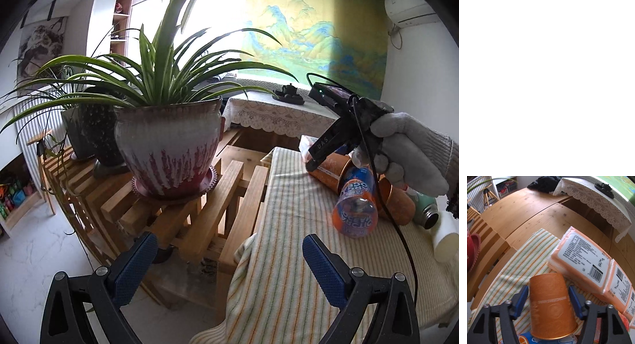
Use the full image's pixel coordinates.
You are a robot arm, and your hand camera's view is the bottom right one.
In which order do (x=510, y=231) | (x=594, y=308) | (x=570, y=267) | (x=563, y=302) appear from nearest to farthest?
1. (x=594, y=308)
2. (x=563, y=302)
3. (x=570, y=267)
4. (x=510, y=231)

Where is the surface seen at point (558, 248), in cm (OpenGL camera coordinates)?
(1.1, 1.8, -12.1)

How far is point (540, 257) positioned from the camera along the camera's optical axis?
0.16 metres

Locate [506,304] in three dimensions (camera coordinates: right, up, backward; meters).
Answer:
(-0.046, -0.045, -0.063)

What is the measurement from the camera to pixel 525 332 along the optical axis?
0.345 feet

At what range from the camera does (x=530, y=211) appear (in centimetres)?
60.8

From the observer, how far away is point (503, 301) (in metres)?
0.12

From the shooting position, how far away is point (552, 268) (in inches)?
5.80

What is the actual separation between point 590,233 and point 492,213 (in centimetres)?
101.5

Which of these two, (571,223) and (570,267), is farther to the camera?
(571,223)

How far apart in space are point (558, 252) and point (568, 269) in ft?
0.10

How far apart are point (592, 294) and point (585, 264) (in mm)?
78

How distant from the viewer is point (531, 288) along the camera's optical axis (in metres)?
0.10

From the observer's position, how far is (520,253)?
0.16 metres

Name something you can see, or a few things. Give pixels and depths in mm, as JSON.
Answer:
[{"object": "striped tablecloth", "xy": [516, 264], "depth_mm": 150}, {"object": "orange cup", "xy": [551, 304], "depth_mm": 83}]

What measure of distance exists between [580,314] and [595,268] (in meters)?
0.08

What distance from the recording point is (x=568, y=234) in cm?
13.5

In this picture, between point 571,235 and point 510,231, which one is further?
point 510,231
